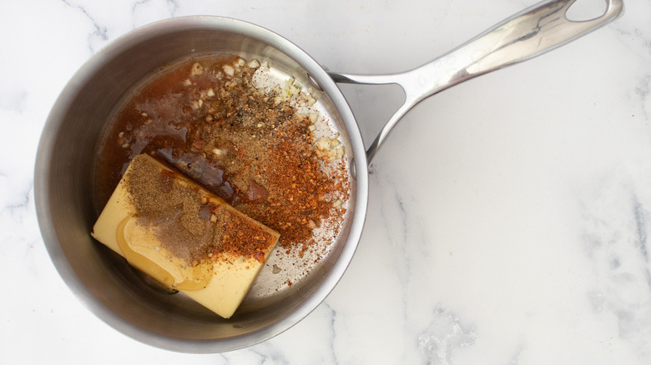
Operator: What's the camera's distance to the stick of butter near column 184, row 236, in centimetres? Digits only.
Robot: 28.0
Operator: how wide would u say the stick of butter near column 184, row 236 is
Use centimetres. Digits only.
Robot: 5.5
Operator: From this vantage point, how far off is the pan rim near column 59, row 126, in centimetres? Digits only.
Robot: 26.2
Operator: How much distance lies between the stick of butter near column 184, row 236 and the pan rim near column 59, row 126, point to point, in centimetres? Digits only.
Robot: 8.4
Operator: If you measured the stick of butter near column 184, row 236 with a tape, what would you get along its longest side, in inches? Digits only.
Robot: 3.5
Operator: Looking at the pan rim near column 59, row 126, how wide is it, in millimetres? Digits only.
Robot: 164
